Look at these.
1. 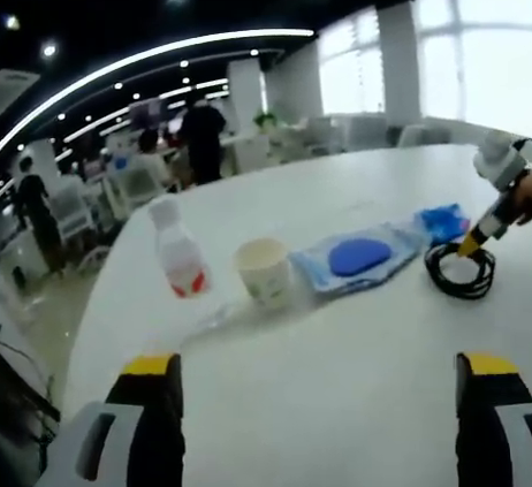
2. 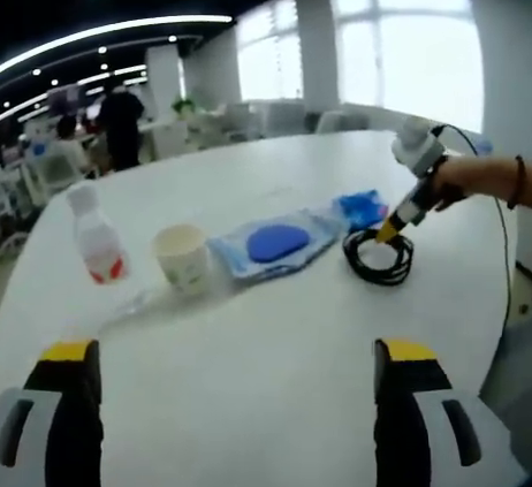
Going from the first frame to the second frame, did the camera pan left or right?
Right
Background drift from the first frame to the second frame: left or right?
Left
